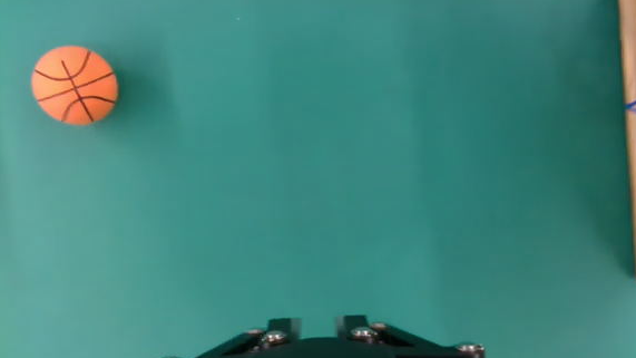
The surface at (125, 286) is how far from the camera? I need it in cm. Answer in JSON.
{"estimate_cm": 44.3}
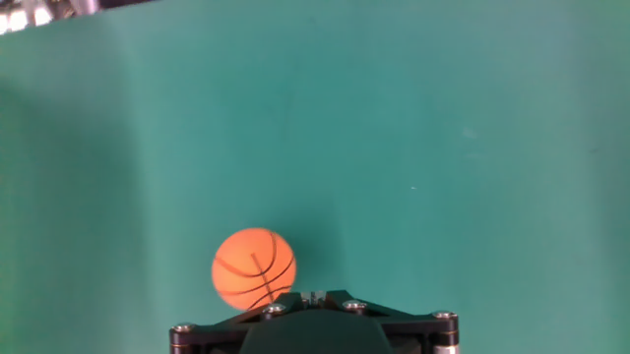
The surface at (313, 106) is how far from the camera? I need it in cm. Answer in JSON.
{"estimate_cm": 35.8}
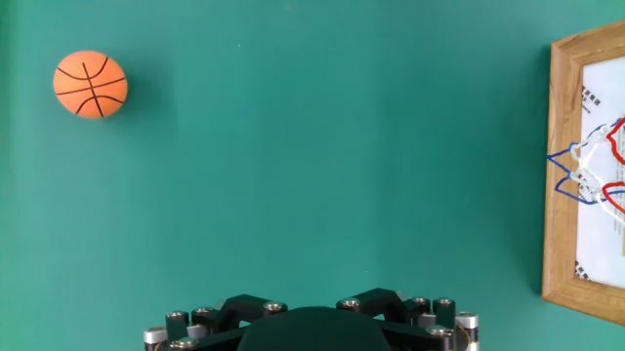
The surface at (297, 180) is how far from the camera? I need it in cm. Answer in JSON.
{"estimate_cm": 44.6}
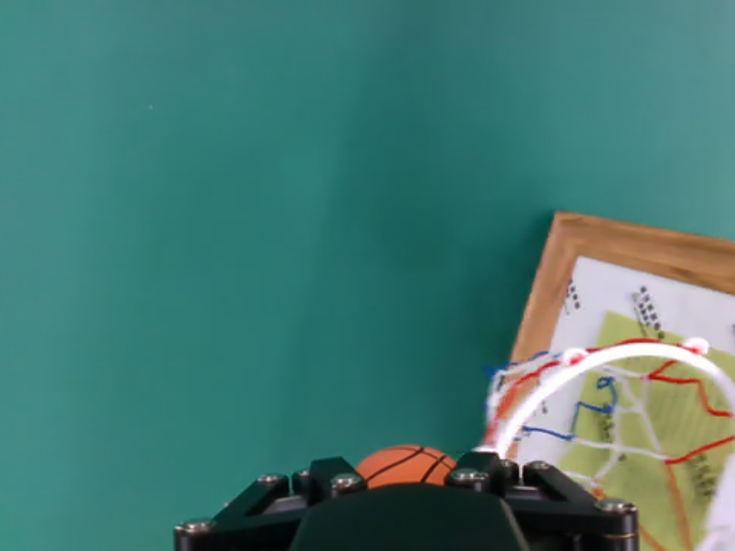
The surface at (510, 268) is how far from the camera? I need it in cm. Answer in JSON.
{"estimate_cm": 54.8}
